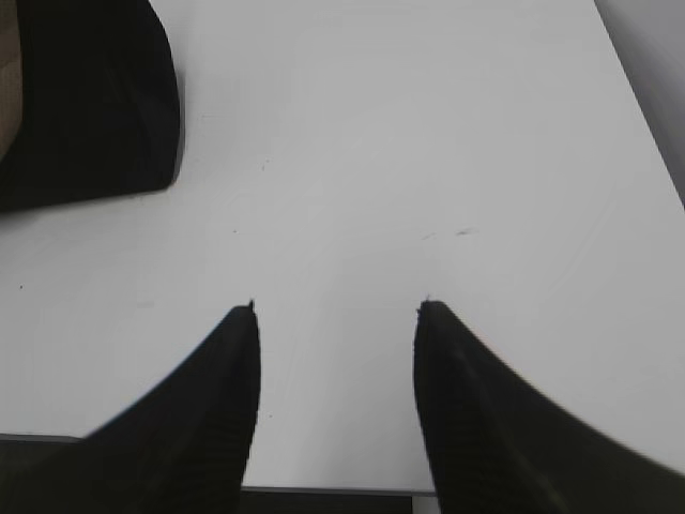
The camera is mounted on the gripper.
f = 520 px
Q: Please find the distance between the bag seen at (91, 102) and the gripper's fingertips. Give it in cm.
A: That's about 30.9 centimeters.
